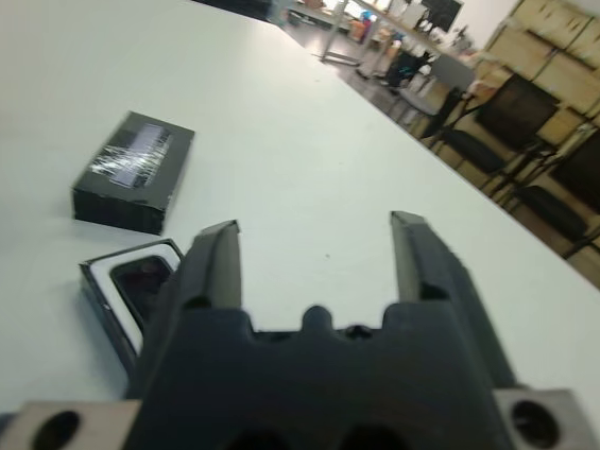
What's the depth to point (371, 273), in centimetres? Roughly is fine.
29cm.
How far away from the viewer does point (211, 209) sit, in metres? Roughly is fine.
0.27m.
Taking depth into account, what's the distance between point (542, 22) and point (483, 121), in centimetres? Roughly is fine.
98cm.
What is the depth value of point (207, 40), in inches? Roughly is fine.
23in.
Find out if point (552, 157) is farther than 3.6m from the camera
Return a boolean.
False
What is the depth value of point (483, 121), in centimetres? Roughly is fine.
231cm.
